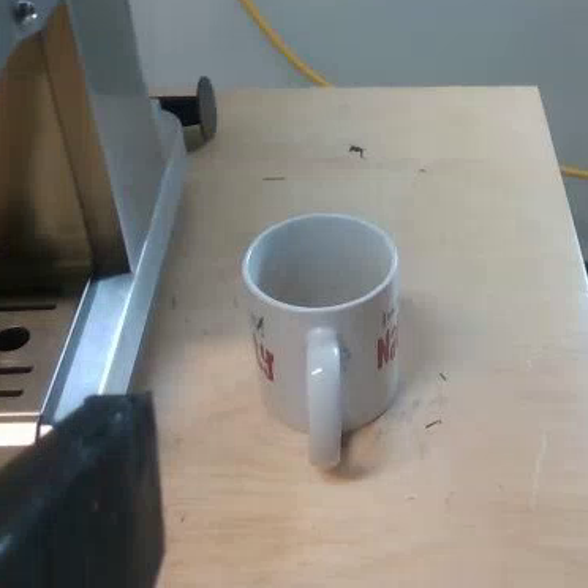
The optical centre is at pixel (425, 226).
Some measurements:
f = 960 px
1. Give three numbers, x, y, z, in cm: the position of the white mug relative to the camera, with axes x right, y down, z forward.
[-6.2, 2.6, 56.0]
2. Please provide the camera-relative position of the black knob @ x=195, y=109 as an (x, y, z) triple in cm, using the convention x right, y down, z forward.
[-18.1, -9.2, 76.1]
